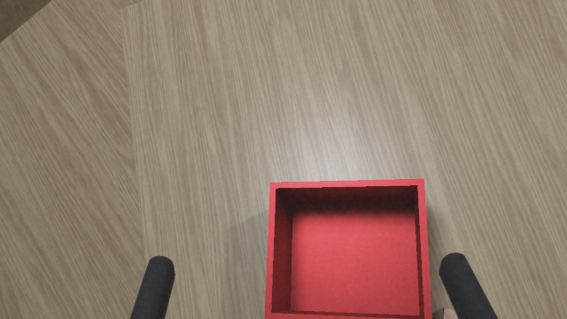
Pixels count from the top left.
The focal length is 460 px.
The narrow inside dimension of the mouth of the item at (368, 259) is 7.5 cm.
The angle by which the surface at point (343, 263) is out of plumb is 90 deg.
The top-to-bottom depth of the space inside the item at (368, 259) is 5.3 cm.
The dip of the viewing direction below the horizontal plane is 69 deg.
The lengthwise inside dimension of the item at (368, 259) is 8.6 cm.
